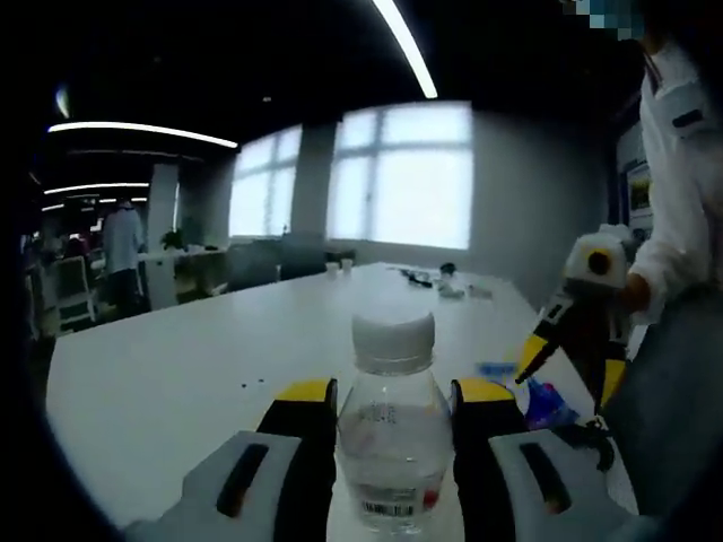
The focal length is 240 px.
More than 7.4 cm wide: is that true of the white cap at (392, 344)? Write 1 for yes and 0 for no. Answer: 0
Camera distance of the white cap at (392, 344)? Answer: The white cap at (392, 344) sits about 83 mm away.
